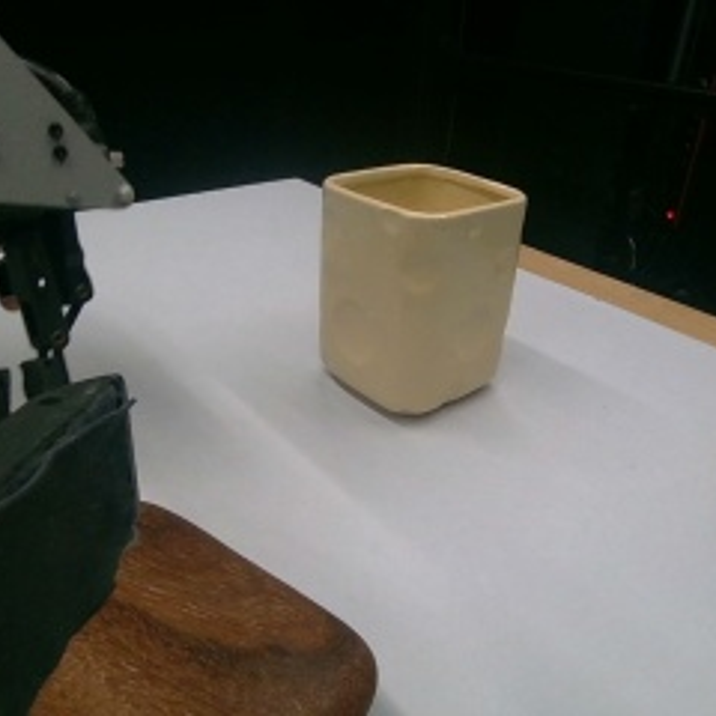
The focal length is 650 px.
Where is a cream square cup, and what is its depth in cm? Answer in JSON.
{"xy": [422, 222], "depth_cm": 27.9}
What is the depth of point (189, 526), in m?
0.245
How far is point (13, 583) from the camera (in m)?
0.063
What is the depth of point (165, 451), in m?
0.305
